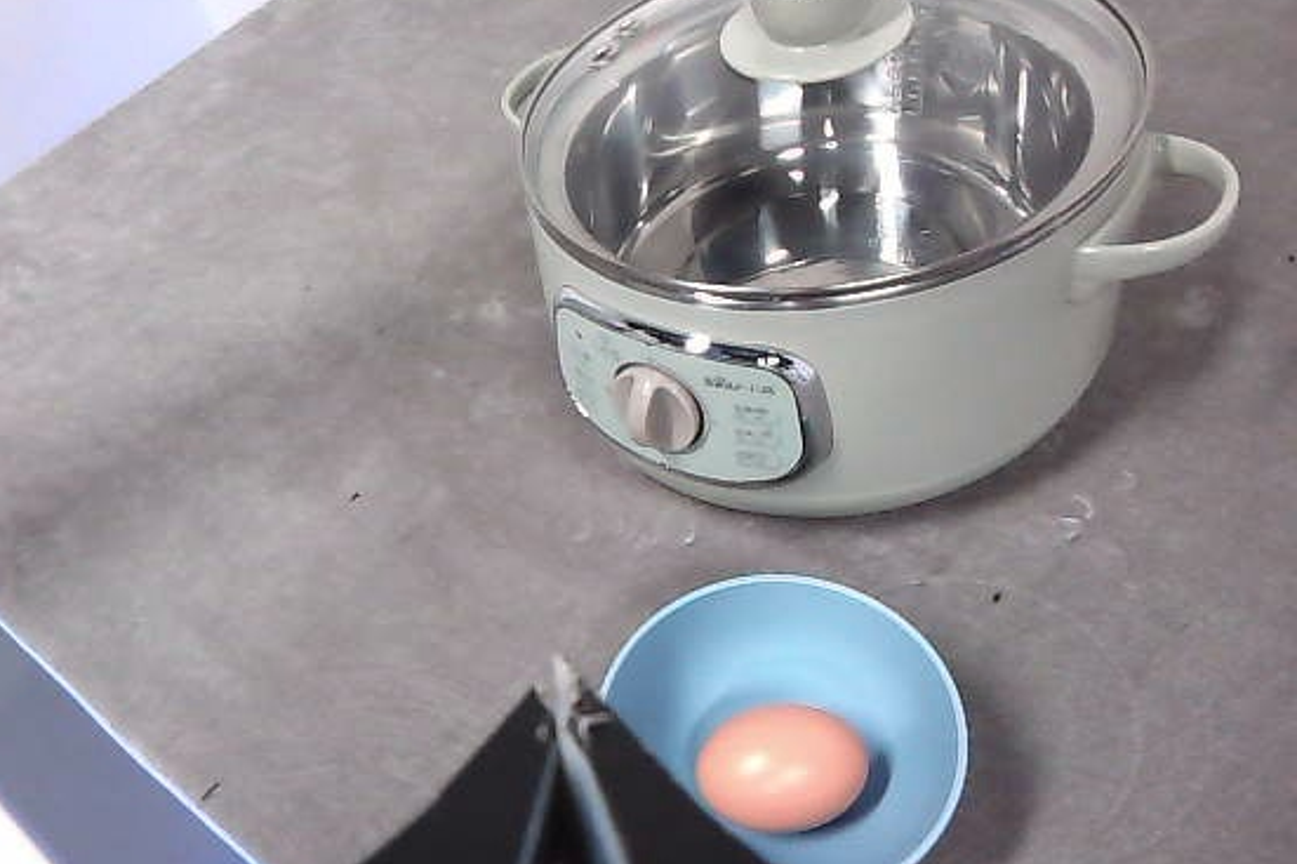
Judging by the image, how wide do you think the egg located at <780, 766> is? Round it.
Looks like 0.06 meters.
